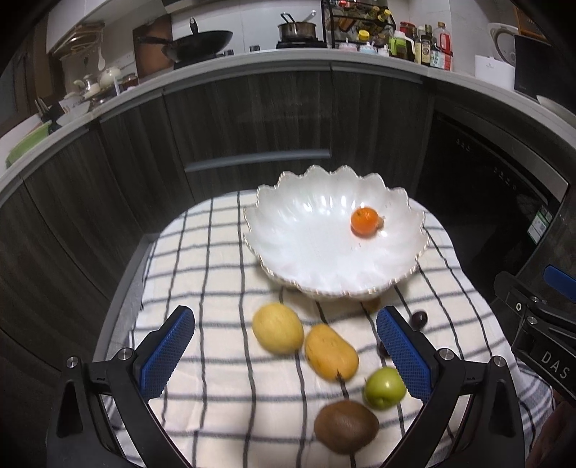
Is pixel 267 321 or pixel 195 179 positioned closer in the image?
pixel 267 321

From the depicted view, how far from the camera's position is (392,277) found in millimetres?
285

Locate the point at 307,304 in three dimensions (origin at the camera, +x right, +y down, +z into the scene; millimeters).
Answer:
(31, 82, 294)

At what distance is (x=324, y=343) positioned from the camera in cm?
22.4

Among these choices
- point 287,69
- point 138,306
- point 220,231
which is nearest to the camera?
point 220,231

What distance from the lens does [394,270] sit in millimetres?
296

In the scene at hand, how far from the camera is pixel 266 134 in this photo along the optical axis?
2.399 feet

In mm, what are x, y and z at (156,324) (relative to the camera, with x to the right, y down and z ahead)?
(-195, 119, 277)

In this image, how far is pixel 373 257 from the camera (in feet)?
1.099

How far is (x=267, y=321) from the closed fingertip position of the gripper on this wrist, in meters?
0.113

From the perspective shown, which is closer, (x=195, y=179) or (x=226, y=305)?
(x=226, y=305)

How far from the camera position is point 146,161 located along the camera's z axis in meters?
0.757

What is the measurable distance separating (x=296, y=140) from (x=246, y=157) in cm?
19.9

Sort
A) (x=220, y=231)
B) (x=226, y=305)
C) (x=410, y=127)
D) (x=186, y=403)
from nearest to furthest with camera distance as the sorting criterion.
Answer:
(x=186, y=403), (x=226, y=305), (x=220, y=231), (x=410, y=127)

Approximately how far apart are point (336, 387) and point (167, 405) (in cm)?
20.9

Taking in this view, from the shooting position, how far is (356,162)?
2.652 feet

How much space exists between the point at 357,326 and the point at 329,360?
7.8 centimetres

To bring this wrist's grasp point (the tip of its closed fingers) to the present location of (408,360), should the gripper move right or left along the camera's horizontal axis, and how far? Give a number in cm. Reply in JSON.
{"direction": "right", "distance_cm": 4.9}

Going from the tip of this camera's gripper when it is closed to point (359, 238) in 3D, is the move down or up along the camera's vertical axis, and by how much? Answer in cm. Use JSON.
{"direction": "up", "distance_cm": 4.5}

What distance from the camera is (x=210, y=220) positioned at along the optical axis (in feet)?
1.448

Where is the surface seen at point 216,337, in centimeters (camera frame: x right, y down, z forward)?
(-9.2, 12.2, 26.6)

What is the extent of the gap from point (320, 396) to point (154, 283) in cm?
31.2

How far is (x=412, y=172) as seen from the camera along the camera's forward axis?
82.3 centimetres

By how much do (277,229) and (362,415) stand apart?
1.003 feet

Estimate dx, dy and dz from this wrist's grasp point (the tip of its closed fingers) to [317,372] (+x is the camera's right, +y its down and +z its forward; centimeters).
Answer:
(3.5, 10.5, 8.3)

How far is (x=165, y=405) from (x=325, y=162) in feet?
2.840
